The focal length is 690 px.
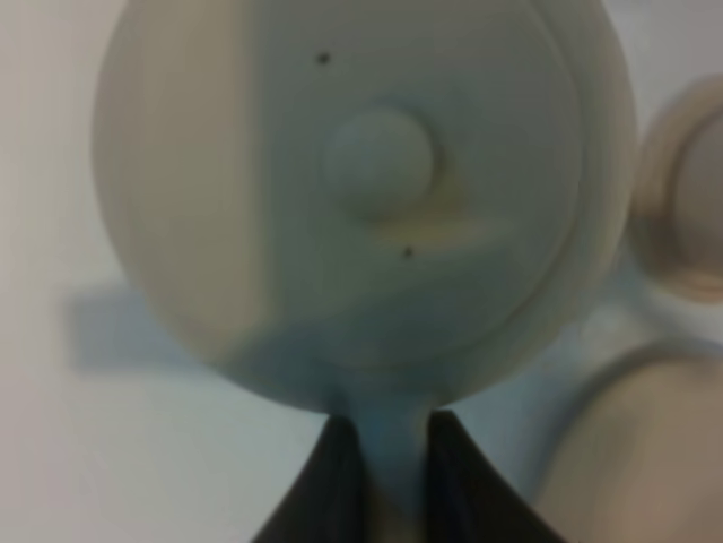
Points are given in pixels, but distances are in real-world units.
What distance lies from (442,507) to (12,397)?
0.471 feet

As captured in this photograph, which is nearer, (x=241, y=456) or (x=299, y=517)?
(x=299, y=517)

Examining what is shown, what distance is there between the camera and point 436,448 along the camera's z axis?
101mm

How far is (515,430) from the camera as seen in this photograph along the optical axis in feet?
0.732

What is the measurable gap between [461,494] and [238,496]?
5.32 inches

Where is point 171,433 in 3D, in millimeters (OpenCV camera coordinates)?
(-56, 47, 202)

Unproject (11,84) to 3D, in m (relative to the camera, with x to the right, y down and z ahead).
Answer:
(-0.088, -0.047, 0.174)

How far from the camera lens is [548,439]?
227 millimetres

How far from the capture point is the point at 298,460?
213 mm

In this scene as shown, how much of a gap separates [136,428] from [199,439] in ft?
0.061

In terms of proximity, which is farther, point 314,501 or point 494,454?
point 494,454

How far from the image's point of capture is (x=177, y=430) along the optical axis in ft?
0.662

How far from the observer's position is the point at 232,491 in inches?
8.16

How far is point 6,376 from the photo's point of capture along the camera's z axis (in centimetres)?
18.8

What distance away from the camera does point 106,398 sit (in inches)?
7.78

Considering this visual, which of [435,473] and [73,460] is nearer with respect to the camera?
[435,473]

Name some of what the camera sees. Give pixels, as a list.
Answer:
- brown teapot [373, 192]

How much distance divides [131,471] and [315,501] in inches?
5.31
